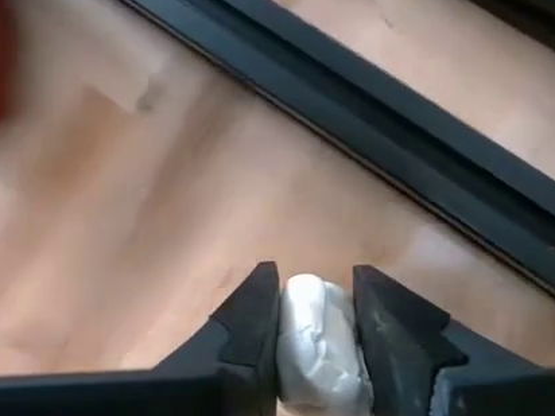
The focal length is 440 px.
**Estimate the true distance between the small whitish garlic-like bulb at (317, 339) and the spot at (318, 269). (Unit: m) Roughly is fine.**
approx. 0.04 metres

**Estimate how far from the lens the small whitish garlic-like bulb at (317, 339) is. (Unit: m) Roughly is fine.**
approx. 0.09 metres

**Are the camera and the spot at (183, 143) separated by more than 0.06 metres?**
yes

